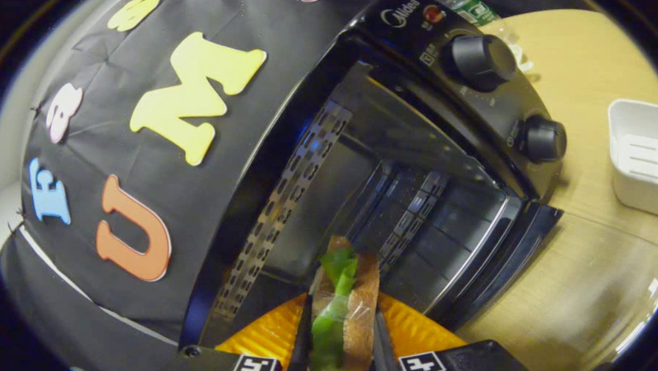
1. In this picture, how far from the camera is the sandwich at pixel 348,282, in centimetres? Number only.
11.7
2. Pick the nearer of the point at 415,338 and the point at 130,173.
point at 415,338
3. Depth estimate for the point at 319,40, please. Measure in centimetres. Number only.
49.4
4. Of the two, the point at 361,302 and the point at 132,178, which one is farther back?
point at 132,178
